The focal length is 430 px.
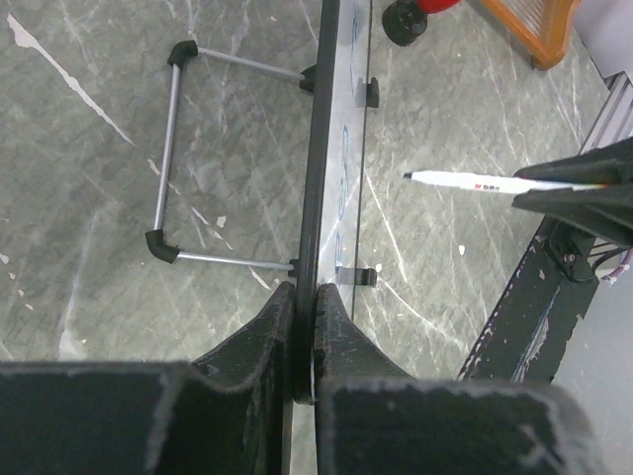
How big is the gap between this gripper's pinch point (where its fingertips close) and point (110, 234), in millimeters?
176

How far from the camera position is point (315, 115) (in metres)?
0.134

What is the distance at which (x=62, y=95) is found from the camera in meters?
0.267

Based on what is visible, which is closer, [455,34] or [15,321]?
[15,321]

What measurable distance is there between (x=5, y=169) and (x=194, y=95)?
0.126 meters

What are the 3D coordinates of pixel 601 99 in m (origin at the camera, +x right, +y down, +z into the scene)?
(0.417, -0.202, 0.609)

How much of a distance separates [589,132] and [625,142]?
0.425 meters

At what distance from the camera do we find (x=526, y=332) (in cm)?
45.2

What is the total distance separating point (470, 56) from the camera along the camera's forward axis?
470mm

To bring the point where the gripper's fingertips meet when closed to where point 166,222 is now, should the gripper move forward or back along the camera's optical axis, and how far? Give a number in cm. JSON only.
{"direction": "forward", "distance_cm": 13.9}

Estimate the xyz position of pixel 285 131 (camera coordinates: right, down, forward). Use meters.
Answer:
(-0.024, -0.084, 0.340)

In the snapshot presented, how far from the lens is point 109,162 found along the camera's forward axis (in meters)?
0.275

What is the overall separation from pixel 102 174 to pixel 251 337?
0.223 m

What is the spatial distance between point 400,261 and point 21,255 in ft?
0.918

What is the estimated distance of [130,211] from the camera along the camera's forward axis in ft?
0.911

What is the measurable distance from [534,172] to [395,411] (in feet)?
0.826

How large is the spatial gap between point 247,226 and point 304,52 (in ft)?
0.519

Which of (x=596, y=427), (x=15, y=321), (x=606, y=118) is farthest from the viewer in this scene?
(x=606, y=118)

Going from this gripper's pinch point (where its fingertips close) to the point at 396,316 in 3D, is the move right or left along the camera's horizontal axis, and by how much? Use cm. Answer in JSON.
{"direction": "right", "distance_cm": 7.3}

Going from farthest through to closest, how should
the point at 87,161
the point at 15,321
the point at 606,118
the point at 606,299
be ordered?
the point at 606,118, the point at 606,299, the point at 87,161, the point at 15,321

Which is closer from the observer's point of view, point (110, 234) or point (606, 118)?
point (110, 234)

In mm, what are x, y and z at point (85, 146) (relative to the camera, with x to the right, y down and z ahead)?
(-145, -57, 270)

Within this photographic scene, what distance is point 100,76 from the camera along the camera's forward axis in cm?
27.9

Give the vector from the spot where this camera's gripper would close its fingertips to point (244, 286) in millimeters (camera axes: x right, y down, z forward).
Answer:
(-49, 17, 158)

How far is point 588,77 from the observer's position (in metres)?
0.600

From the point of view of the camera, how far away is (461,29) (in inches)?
18.47

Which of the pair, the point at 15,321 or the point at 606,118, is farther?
the point at 606,118
